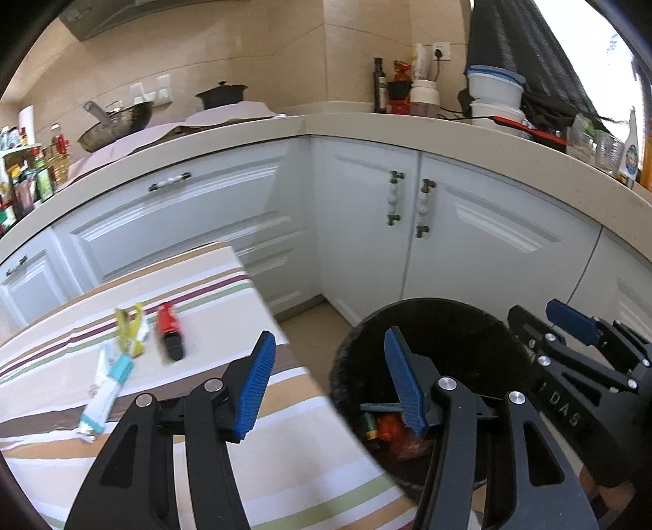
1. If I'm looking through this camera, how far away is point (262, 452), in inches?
5.2
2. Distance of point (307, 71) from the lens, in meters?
0.691
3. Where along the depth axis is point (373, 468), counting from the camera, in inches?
4.8
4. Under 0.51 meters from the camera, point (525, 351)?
yep
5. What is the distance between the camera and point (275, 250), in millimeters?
810
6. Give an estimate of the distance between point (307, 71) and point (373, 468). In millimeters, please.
1041
